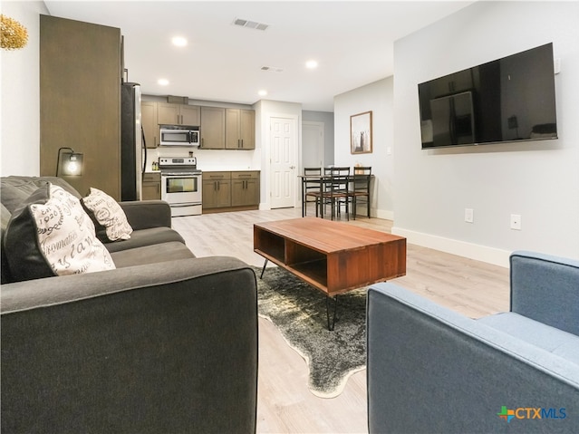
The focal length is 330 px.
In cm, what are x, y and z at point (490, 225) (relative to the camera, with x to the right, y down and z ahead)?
(187, 8, 310)

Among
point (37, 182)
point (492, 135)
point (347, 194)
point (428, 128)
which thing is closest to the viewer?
point (37, 182)

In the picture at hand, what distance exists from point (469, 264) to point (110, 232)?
2.98 m

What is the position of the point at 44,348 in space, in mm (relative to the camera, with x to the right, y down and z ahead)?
(-491, 264, 672)

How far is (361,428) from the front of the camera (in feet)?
3.70

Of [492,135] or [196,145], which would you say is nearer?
[492,135]

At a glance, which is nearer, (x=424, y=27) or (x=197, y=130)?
(x=424, y=27)

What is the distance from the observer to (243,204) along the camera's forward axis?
23.9ft

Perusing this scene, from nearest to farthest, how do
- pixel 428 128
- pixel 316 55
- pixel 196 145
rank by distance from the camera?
pixel 428 128 → pixel 316 55 → pixel 196 145

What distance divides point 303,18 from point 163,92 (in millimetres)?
4081

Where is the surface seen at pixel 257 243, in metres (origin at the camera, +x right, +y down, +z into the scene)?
(-0.25, 0.20, 2.61)

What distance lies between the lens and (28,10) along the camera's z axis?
8.38 feet

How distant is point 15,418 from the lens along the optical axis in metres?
0.66

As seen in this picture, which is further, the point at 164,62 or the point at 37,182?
the point at 164,62

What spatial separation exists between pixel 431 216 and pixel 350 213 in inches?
115

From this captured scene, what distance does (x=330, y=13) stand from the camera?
3.28 metres

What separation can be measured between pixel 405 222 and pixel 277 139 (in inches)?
165

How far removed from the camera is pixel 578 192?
2460mm

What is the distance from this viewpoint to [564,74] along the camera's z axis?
8.21ft

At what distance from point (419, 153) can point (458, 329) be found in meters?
3.50

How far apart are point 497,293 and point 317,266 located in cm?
131

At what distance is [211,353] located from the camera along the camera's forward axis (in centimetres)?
85

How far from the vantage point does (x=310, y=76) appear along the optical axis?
5.52 metres
